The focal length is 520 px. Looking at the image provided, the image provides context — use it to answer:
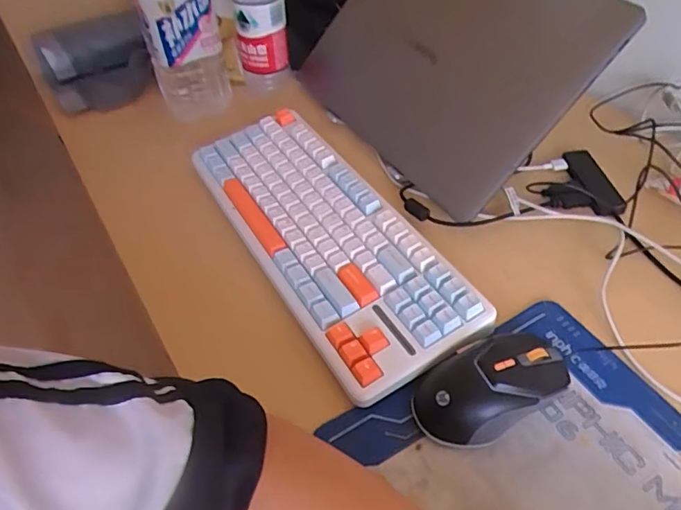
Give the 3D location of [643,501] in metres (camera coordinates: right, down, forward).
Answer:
(0.199, 0.162, 0.345)

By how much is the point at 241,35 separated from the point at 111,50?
0.815ft

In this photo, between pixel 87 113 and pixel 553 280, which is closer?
pixel 553 280

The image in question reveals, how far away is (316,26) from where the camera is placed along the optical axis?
0.709 meters

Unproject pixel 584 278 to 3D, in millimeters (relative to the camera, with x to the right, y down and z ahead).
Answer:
(223, 21, 478)

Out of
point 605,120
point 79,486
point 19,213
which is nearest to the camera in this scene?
point 79,486

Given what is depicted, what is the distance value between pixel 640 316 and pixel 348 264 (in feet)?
0.836

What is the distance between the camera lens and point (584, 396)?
0.399 m

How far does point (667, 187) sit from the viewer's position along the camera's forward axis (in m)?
0.541

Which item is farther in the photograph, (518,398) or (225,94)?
(225,94)

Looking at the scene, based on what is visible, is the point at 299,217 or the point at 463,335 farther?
the point at 299,217

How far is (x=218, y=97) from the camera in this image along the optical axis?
2.364ft

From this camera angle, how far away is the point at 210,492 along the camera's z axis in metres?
0.281

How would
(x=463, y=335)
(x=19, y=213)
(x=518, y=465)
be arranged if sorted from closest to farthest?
(x=518, y=465)
(x=463, y=335)
(x=19, y=213)

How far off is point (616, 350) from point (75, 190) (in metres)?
1.332

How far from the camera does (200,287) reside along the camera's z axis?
91.1 cm

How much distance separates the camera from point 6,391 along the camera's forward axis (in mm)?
242

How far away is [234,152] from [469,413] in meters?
0.384

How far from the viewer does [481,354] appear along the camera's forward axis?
1.262ft

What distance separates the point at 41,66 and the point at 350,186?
0.565 metres

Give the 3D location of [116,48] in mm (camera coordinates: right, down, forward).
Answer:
(-340, -314, 795)

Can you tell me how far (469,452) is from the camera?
0.373 metres

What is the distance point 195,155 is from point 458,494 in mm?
453
